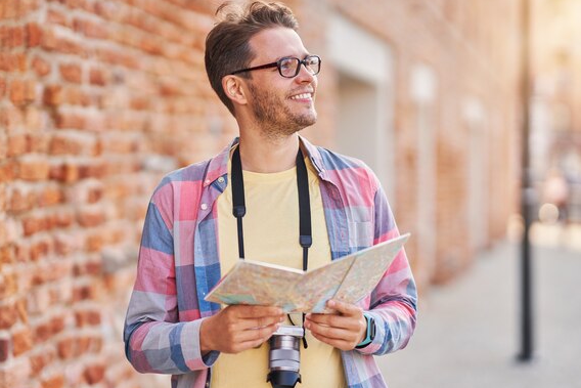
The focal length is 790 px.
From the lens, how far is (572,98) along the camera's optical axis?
58.1 m

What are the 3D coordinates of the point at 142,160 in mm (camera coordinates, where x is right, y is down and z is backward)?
(-715, -163, -3818)

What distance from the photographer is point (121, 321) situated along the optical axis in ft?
11.9

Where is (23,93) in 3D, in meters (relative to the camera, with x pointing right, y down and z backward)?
(-0.99, -0.37, -2.92)

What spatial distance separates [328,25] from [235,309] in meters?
5.11

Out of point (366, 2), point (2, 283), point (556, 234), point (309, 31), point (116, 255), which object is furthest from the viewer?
point (556, 234)

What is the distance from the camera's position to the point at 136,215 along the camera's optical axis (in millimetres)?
3783

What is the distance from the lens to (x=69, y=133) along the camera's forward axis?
3177mm

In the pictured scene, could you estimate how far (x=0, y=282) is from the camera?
280cm

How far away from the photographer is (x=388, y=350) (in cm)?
206

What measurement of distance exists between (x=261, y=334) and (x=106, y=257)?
1.82m

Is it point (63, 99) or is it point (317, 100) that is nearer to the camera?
point (63, 99)

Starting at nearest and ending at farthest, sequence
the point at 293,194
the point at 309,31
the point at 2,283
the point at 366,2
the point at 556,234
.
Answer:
the point at 293,194 → the point at 2,283 → the point at 309,31 → the point at 366,2 → the point at 556,234

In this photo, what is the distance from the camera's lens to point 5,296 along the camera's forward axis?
281 cm

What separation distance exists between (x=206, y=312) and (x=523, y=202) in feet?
19.9

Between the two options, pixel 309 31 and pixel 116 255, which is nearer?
pixel 116 255

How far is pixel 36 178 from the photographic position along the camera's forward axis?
118 inches

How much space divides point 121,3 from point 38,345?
5.11 feet

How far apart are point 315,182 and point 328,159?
3.3 inches

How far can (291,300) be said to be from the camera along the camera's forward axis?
5.81 feet

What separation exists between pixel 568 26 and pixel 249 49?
46485 millimetres

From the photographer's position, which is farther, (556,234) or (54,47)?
(556,234)

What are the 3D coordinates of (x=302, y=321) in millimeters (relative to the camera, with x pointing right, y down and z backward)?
(31, 335, -2067)
